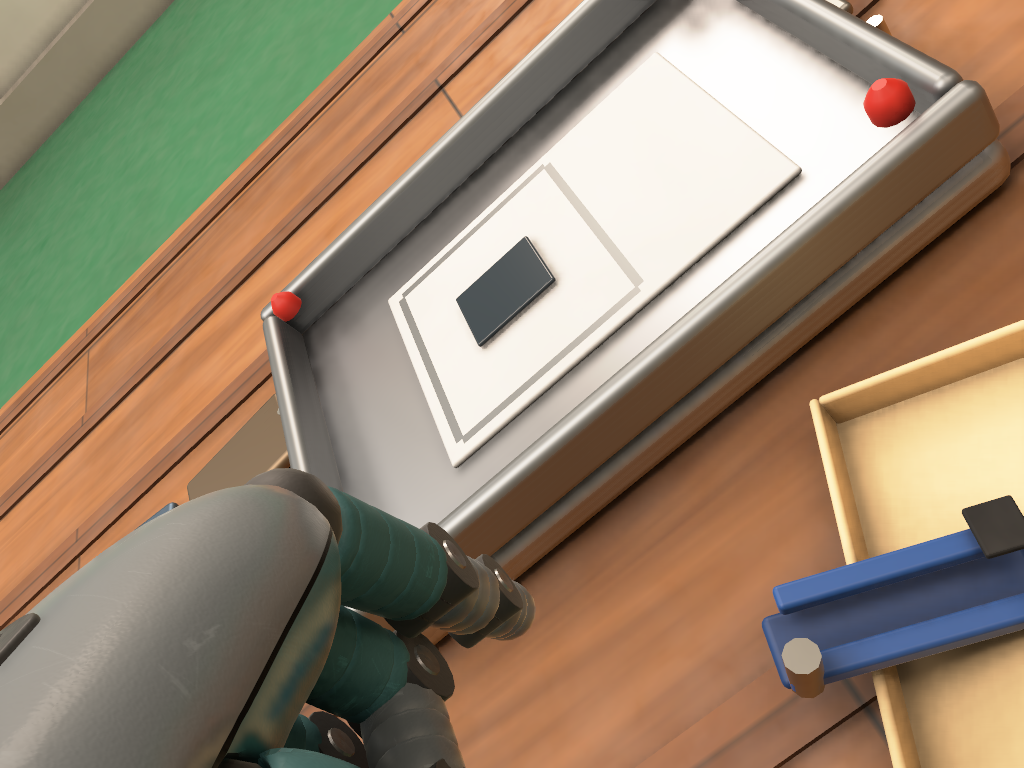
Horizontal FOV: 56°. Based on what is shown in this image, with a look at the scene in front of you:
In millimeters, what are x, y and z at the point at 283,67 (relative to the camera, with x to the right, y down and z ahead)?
(-361, -499, 1519)

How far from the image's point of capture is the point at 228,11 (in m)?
1.879

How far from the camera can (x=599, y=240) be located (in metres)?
0.502

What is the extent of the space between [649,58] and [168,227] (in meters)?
1.104

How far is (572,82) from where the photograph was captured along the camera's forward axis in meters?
0.604

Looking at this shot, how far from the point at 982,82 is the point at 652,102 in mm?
168

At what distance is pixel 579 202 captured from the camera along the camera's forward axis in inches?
20.86

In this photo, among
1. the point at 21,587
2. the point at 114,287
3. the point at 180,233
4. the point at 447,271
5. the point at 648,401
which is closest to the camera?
the point at 648,401

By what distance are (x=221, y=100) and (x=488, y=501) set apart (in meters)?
1.407

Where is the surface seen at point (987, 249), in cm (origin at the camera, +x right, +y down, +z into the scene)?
(19.4, -5.5, 39.3)

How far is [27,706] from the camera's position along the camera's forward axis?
0.086 m

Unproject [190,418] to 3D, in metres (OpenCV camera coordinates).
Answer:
(-0.252, 0.027, 0.756)

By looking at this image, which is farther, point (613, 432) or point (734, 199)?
point (734, 199)

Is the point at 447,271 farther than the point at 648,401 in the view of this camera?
Yes

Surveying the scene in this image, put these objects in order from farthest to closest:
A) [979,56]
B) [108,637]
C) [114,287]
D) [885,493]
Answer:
[114,287], [979,56], [885,493], [108,637]

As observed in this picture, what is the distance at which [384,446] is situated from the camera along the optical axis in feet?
1.757

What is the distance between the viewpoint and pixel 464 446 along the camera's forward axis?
48.7 cm

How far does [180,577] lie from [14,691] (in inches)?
0.85

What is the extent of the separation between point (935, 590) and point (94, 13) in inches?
91.74

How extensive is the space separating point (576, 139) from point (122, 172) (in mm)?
1453

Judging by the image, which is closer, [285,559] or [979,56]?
[285,559]

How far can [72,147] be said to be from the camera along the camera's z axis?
6.917 feet

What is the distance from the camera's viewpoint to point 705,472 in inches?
16.70
